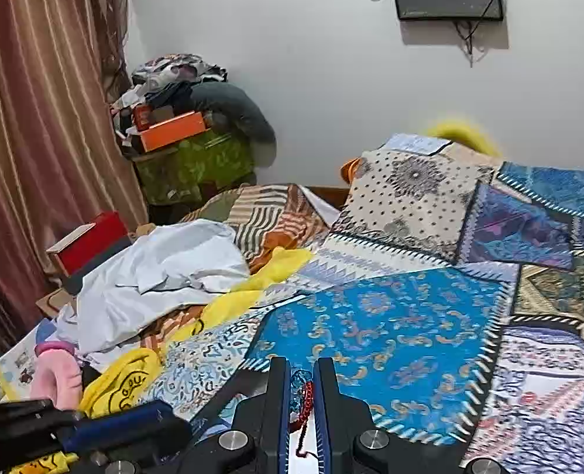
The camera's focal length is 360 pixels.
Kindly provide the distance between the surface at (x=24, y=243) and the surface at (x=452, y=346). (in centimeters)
173.2
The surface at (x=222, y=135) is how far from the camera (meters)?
1.643
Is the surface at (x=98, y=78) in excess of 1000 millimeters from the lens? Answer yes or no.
Yes.
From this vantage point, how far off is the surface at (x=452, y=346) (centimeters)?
29.1
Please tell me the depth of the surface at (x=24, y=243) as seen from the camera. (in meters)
1.339
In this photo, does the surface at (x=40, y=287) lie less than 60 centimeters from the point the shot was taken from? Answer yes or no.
No.
